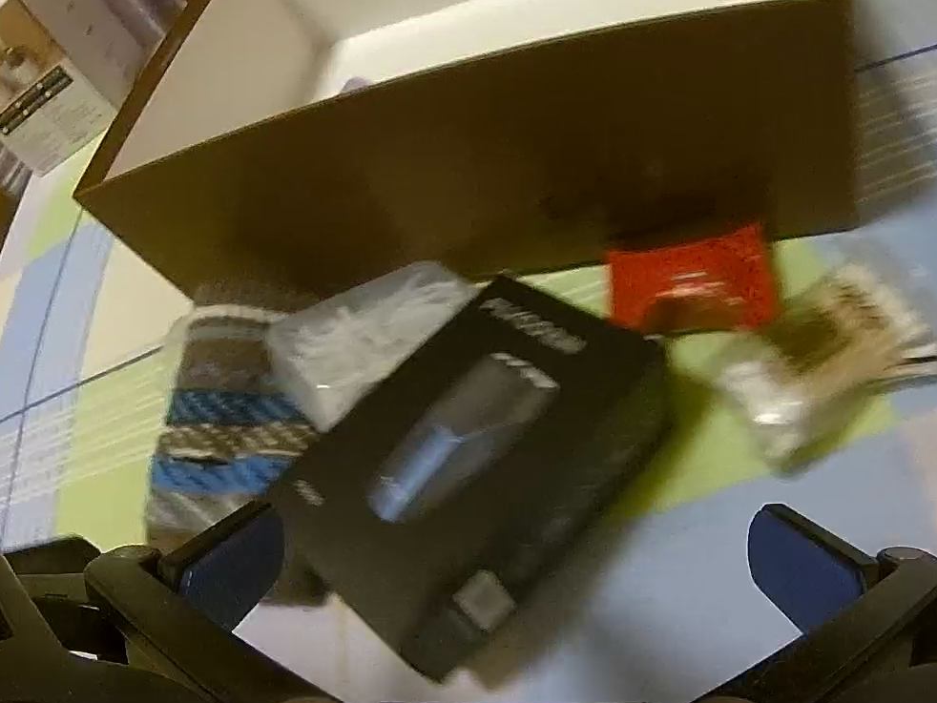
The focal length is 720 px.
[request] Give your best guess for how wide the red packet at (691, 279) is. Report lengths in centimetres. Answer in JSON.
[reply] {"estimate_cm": 3}
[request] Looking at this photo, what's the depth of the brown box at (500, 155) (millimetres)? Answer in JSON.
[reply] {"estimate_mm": 254}
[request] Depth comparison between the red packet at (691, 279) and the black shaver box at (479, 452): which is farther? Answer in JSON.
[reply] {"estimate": "red packet"}
